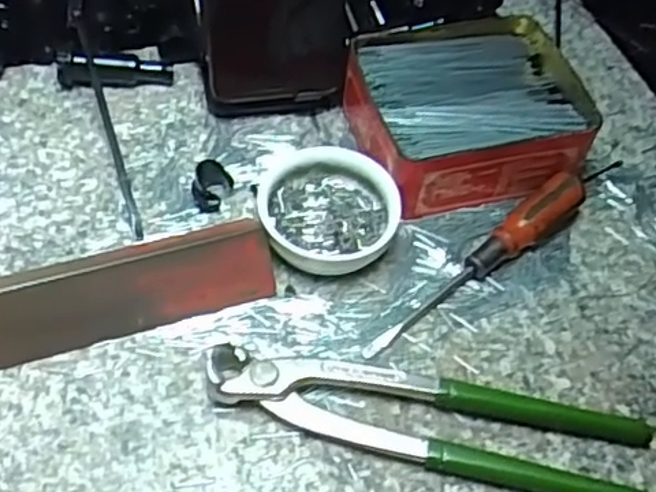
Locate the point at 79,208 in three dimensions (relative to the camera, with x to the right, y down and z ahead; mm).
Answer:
(-133, -20, 427)

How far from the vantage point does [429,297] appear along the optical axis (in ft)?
1.332

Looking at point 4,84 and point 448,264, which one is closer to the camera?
point 448,264

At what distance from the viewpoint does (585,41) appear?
55.2 centimetres

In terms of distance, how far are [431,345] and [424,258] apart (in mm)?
51

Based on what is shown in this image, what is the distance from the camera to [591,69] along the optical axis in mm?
536

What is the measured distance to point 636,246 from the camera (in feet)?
1.467

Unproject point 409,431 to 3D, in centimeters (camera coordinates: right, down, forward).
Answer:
(3.7, 8.5, 37.1)

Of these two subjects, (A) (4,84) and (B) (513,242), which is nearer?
(B) (513,242)

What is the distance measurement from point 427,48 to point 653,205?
16.3 centimetres

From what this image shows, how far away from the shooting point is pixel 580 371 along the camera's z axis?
398mm

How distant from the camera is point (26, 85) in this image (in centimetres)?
47.8

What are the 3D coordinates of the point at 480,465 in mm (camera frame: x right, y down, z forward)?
(67, 96, 356)

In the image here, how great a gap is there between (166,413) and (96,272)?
0.242 feet

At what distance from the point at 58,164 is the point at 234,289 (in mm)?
134

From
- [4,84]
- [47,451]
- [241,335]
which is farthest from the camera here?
[4,84]

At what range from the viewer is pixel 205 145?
0.462 m

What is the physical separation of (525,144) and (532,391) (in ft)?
0.428

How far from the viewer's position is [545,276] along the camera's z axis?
430 mm

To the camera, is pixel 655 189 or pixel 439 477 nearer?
pixel 439 477

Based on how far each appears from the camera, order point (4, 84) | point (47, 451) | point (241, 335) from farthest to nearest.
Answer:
point (4, 84), point (241, 335), point (47, 451)

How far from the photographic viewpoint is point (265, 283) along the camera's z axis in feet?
1.316

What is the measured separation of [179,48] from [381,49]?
0.128 m
